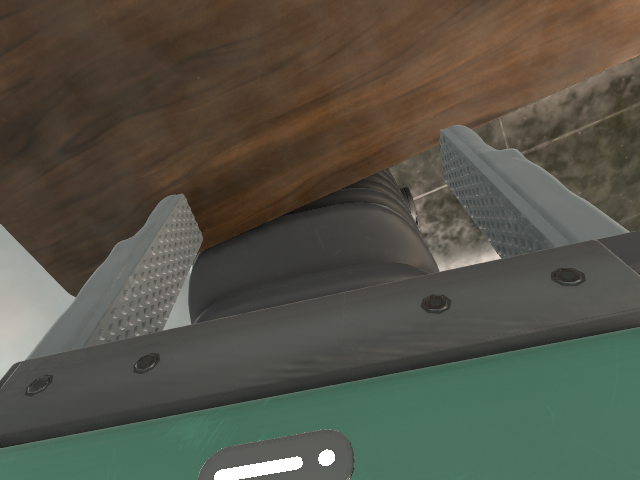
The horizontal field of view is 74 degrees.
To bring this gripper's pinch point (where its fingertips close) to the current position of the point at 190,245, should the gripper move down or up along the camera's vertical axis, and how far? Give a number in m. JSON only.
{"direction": "down", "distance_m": 0.025}

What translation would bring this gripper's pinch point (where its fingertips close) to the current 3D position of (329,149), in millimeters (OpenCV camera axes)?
(12, -65, 225)

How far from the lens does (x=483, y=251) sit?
1358mm

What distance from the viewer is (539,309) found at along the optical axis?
62 mm

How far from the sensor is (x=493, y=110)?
0.39 m

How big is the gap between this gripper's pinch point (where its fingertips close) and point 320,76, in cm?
22.7

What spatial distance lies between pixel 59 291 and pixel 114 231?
0.44 meters

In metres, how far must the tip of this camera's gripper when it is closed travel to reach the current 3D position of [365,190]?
0.30

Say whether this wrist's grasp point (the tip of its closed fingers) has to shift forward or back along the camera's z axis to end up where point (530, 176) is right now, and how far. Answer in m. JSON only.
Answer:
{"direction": "back", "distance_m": 0.066}

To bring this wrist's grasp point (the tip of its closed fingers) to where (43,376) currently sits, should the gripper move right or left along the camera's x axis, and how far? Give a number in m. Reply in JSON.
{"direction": "left", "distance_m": 0.048}

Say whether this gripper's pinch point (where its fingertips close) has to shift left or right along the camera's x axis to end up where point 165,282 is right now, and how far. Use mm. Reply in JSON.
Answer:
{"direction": "left", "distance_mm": 52}

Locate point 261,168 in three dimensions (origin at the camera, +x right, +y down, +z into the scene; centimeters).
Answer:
(-5.8, -7.0, 41.7)

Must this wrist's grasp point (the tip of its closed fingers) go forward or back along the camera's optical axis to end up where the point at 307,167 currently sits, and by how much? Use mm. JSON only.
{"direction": "forward", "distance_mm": 233}

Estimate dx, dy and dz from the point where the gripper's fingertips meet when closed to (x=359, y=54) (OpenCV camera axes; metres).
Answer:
(0.037, -0.138, 0.183)

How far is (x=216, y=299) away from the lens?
0.49 m

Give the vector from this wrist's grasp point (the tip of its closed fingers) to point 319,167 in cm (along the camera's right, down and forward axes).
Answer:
(0.2, -4.9, 23.3)

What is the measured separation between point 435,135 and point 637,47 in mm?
184

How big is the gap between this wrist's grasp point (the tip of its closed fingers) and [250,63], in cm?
23.4

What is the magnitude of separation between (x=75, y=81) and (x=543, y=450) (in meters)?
0.44

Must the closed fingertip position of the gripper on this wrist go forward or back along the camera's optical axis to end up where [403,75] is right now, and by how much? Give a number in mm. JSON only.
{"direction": "forward", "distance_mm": 193}
